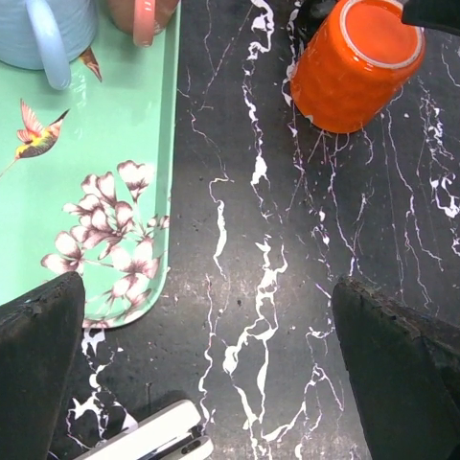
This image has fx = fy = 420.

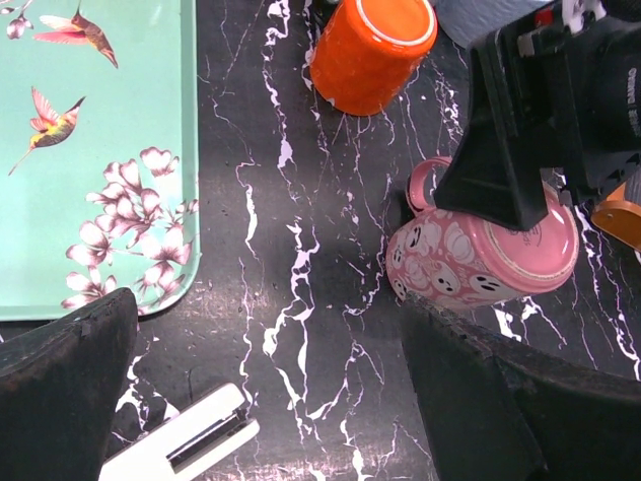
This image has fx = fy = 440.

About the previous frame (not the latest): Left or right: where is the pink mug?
left
